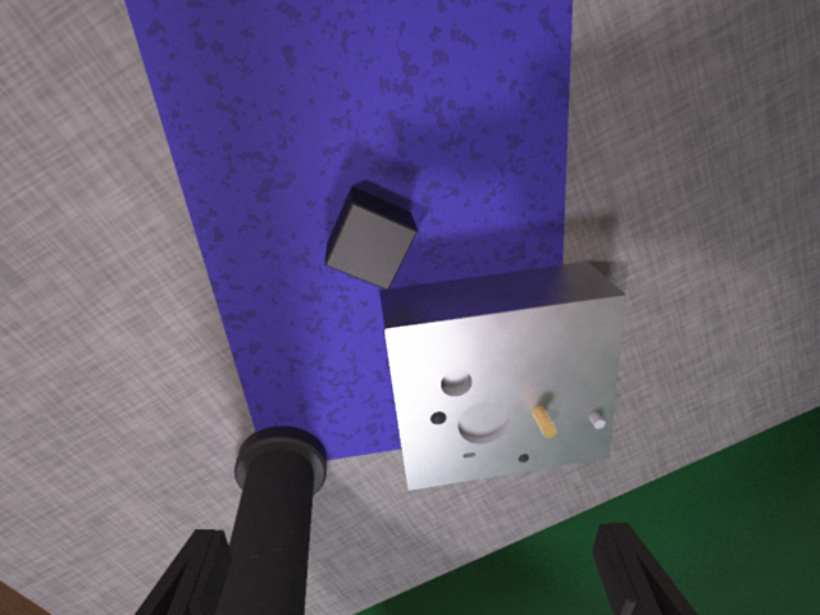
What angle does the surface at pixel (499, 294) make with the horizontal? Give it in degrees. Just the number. 90
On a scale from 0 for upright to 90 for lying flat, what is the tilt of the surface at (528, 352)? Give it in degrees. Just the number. 90
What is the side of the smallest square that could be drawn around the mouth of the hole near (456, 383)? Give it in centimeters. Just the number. 2.6
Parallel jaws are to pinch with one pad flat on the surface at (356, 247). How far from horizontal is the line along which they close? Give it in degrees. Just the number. 90
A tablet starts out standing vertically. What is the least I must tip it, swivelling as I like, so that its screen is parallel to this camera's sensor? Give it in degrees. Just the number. 63
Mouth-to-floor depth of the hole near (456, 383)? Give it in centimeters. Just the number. 1.3
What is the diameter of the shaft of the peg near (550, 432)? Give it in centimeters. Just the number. 1.1
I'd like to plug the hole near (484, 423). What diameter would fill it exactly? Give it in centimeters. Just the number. 4.6
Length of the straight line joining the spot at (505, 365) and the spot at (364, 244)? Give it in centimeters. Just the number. 15.0
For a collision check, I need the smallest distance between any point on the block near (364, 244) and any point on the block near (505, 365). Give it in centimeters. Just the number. 2.2
